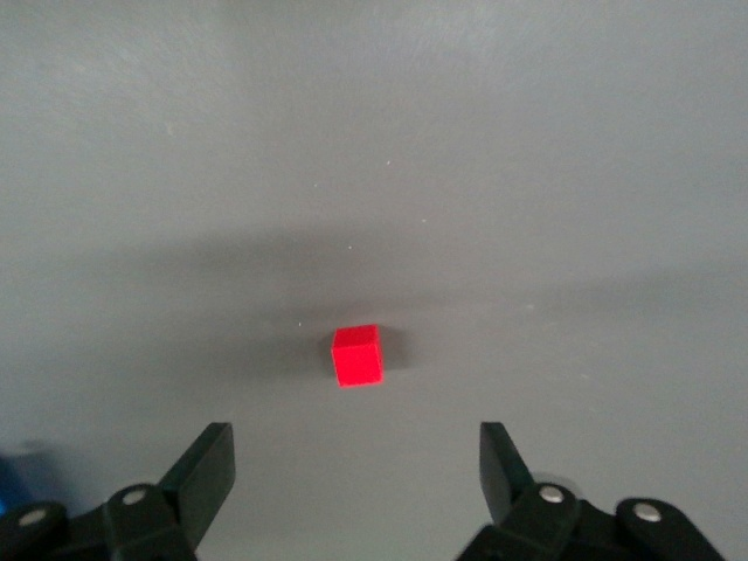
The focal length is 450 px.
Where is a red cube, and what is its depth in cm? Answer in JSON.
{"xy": [357, 350], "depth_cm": 34.2}
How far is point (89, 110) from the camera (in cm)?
31.7
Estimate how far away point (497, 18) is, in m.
0.30
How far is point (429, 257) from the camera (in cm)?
35.6
